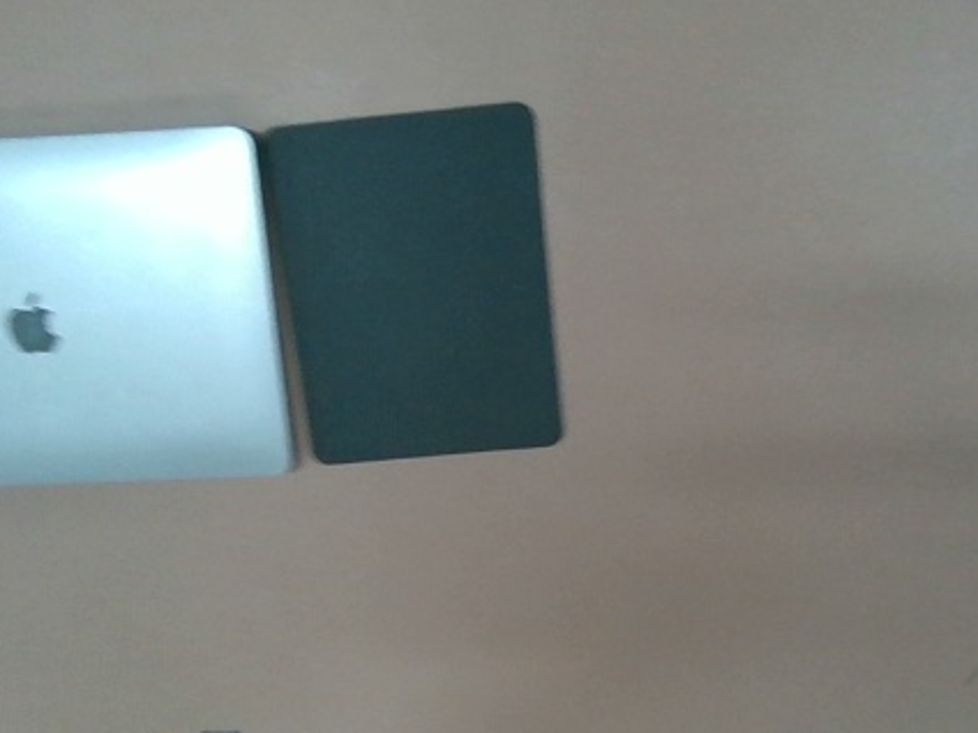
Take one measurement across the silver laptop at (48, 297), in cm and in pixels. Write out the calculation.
Real size ≈ 21.3 cm
Edge pixels: (40, 139), (58, 482)
Apparent size = √((58 - 40)² + (482 - 139)²) = 343 px
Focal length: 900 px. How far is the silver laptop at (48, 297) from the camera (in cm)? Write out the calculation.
Depth = focal length × real size / apparent size = 900 × 21.3 / 343 = 55.9 cm
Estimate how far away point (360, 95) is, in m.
0.517
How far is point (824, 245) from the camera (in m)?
0.539
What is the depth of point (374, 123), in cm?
52.0
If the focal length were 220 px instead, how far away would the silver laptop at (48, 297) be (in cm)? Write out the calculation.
Depth = focal length × real size / apparent size = 220 × 21.3 / 343 = 13.7 cm
